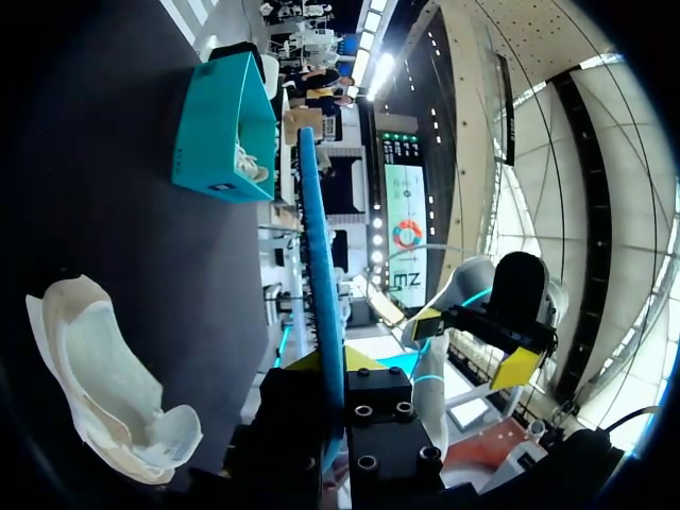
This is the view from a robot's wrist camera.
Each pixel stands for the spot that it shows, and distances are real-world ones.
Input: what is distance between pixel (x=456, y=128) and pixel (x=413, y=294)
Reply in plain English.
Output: A straight line from pixel (x=456, y=128) to pixel (x=413, y=294) would be 5.20 m long.
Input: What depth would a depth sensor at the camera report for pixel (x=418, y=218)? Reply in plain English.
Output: Pixel (x=418, y=218) lies at roughly 6.58 m from the camera.
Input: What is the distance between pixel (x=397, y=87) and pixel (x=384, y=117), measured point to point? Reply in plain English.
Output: The direct distance between pixel (x=397, y=87) and pixel (x=384, y=117) works out to 1.41 m.
